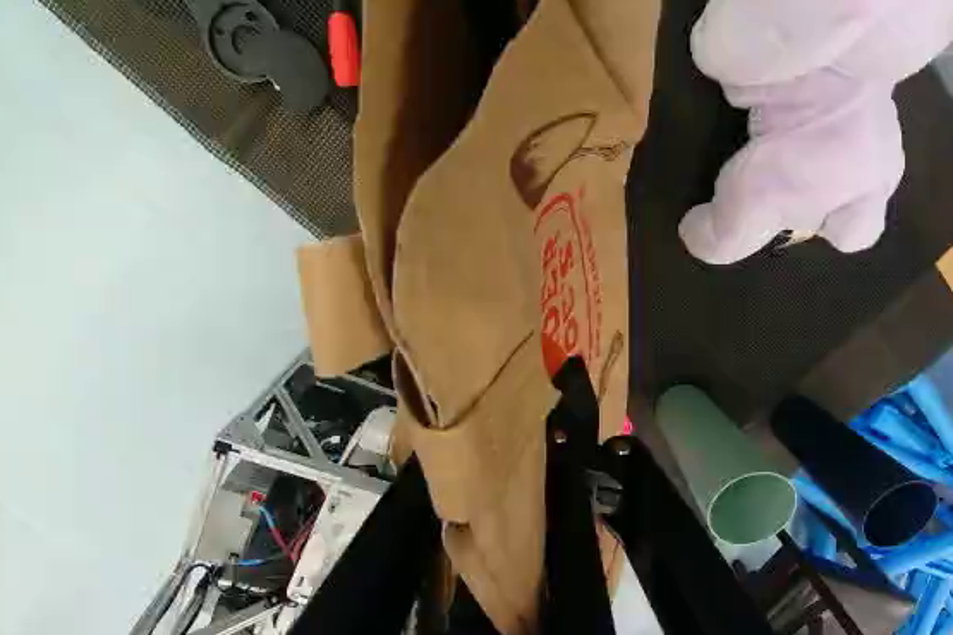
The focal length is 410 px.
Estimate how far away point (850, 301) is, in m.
0.538
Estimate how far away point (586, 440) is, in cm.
13.3
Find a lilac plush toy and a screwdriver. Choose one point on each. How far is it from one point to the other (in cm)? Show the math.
Lilac plush toy: at (809, 42), depth ≈ 29.3 cm
Screwdriver: at (344, 47), depth ≈ 38.1 cm
Gap across the image ≈ 38.0 cm
Depth gap = 38.1 - 29.3 = 8.8 cm
Straight-line distance = √(gap across the image² + depth gap²) = √(38.0² + 8.8²) = 39.0 cm
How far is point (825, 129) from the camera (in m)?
0.339
